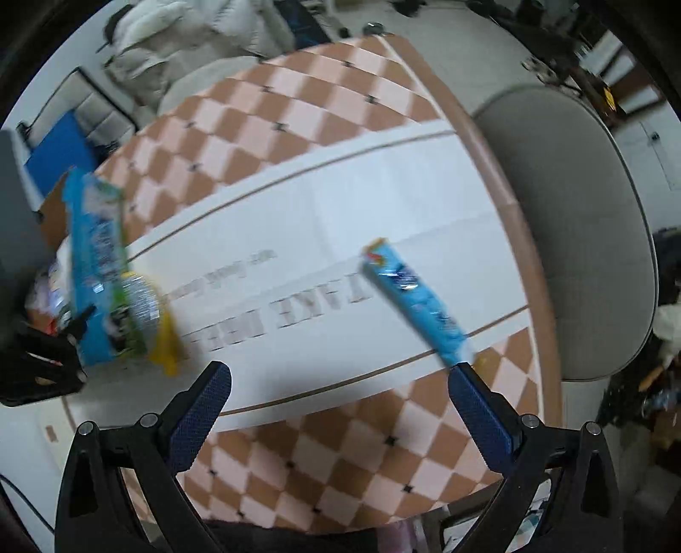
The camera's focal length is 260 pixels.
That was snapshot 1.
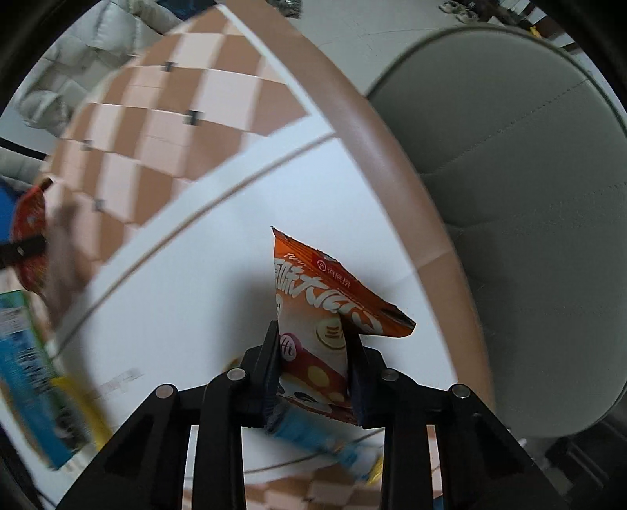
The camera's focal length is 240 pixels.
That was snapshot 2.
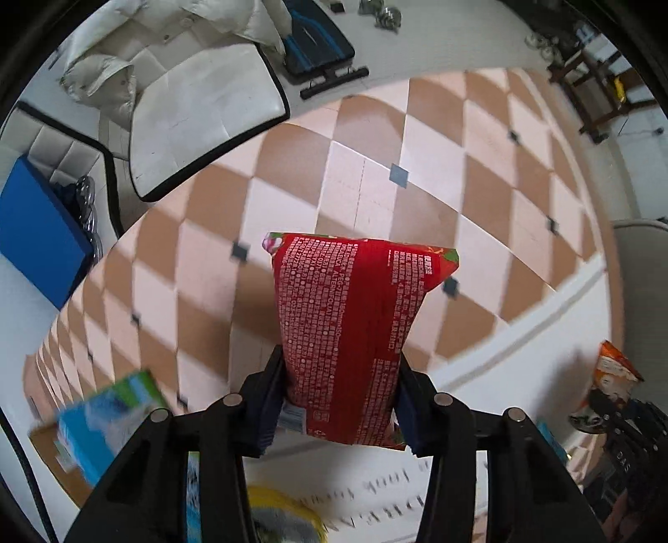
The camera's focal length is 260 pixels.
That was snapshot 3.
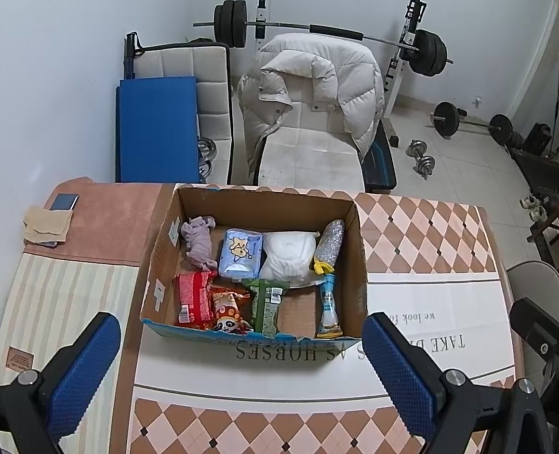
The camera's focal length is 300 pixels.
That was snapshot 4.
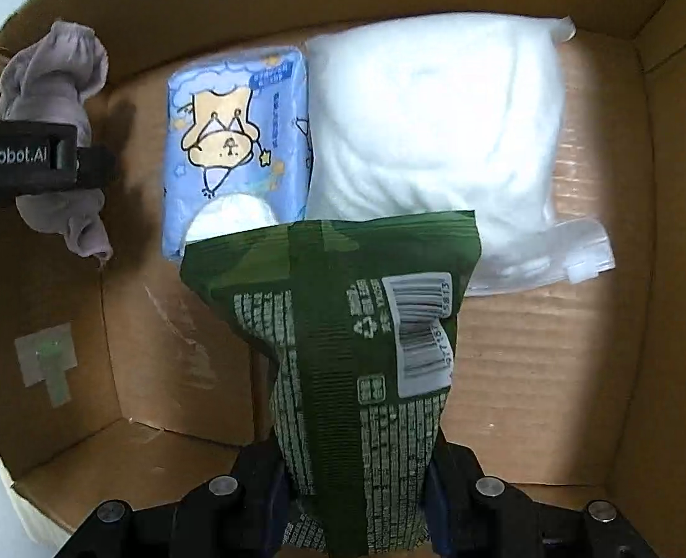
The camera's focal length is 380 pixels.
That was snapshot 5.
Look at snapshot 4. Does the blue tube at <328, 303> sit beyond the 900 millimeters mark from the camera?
Nope
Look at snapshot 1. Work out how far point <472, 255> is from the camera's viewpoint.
It's about 237 millimeters away.
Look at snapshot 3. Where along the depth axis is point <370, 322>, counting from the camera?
I'd estimate 90 millimeters.
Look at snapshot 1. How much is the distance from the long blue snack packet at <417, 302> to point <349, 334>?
Straight line: 71 millimeters.
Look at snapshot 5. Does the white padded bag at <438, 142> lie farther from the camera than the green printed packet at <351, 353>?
Yep
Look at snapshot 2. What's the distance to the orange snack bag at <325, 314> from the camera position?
About 89 millimeters.
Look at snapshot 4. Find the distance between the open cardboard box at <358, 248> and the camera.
It's 493 millimeters away.
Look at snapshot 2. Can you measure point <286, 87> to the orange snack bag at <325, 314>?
~144 millimeters
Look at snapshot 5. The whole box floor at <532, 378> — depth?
Somewhere near 155 millimeters.
